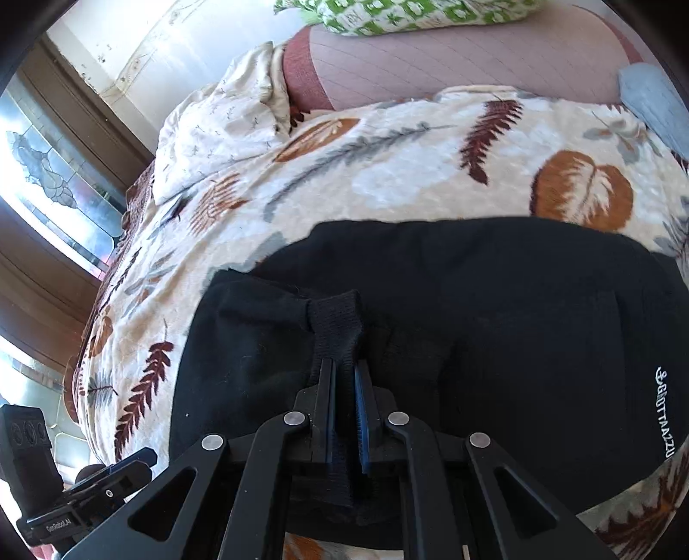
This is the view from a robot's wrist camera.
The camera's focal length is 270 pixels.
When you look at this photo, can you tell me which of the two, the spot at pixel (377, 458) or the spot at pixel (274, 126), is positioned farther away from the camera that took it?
spot at pixel (274, 126)
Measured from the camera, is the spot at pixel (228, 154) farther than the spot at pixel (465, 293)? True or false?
true
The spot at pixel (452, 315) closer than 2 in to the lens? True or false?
false
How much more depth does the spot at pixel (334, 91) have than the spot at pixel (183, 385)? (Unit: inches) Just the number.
8.5
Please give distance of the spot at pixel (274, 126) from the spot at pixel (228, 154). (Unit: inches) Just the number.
4.0
